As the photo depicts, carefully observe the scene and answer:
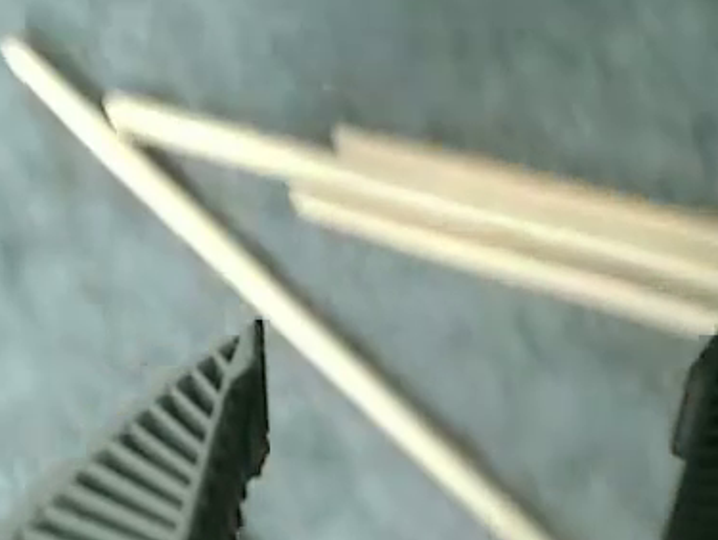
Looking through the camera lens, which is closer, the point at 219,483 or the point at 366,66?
the point at 219,483

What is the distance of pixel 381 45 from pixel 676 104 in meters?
0.055

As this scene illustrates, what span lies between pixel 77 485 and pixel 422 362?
92 mm

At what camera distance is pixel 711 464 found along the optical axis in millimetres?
96

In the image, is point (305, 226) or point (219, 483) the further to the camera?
point (305, 226)

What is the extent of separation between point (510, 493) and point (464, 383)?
0.027m

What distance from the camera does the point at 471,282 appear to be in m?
0.168

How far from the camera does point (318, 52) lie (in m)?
0.157

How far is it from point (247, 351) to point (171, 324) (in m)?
0.063

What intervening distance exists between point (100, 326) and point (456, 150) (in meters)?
0.078

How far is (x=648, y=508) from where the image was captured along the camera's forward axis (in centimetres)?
18.3

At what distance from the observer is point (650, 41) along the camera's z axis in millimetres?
156

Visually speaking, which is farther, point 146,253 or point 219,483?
point 146,253

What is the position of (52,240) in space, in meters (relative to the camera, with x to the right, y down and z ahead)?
(-0.059, -0.006, 0.167)

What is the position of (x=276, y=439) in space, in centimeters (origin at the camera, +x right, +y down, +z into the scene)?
(-1.7, 3.5, 17.9)

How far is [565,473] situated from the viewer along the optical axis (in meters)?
0.181

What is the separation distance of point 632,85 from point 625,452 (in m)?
0.075

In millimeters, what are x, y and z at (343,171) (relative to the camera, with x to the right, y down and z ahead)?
(-3, -19, 162)

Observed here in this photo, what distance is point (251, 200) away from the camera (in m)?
0.164

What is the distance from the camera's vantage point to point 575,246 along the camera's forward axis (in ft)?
0.542

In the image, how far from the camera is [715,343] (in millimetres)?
117
